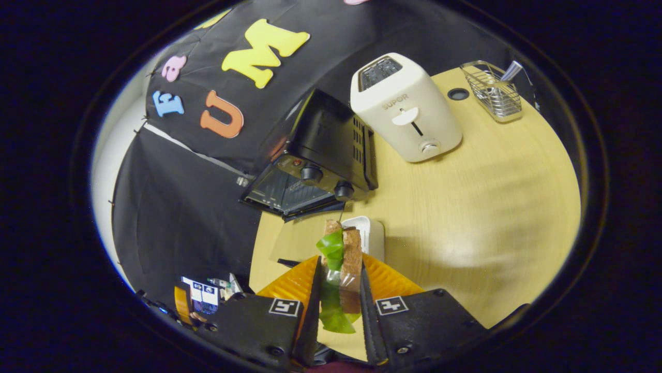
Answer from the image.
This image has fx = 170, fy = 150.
Question: How far does the sandwich at (341,259) lie from the point of view of this shot? Measure in mm. No need to be exact. Just the number.
Answer: 111

Question: What's the as-the-crow-flies distance from the white toaster at (406,109) to the white tray at (370,235)? Measure in mm. No need to be exact. Just the number.
Answer: 197

Question: From this vantage point, how far off is the white tray at (370,235)? Measure in mm. No need to be exact. Just the number.
Answer: 215

Question: Find the depth of the spot at (378,301). Measure in mm. No need to be exact. Just the number.
Answer: 64

Question: More than 110 millimeters between the camera and the electric oven at (315,155)?
Answer: yep

